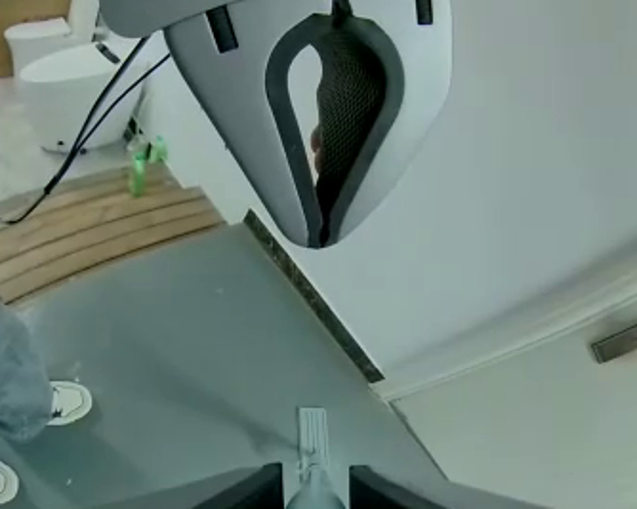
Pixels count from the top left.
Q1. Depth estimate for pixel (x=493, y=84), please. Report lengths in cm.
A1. About 74.0 centimeters

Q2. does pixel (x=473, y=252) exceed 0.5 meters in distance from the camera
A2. Yes

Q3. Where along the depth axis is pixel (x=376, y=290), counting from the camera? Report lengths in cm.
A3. About 114.5 centimeters

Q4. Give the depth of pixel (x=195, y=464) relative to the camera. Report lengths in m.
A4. About 0.690 meters

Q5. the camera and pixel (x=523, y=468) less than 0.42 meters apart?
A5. No

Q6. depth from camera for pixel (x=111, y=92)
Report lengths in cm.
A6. About 145.0 centimeters

